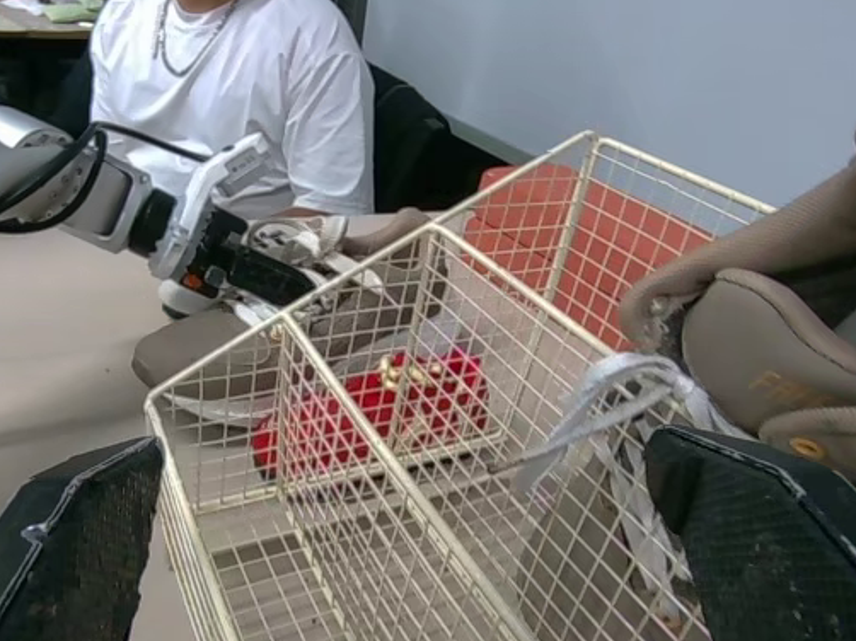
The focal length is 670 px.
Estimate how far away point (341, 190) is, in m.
0.881
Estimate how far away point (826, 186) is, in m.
0.165
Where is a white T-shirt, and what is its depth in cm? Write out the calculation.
Position in the image: (236, 75)
Edges: (91, 95), (372, 95)
Apparent size = 372 - 91 = 281 px
Real size ~ 38.6 cm
Distance from the camera = focal length * real size / apparent size = 670 * 38.6 / 281 = 92.0 cm
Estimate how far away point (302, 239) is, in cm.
43.6
